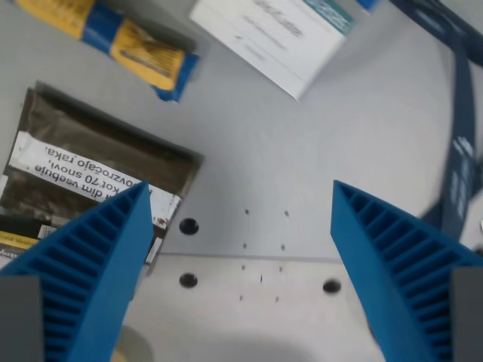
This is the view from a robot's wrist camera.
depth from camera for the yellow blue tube 33 cm.
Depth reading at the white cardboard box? 35 cm.
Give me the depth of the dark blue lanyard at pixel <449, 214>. 40 cm.
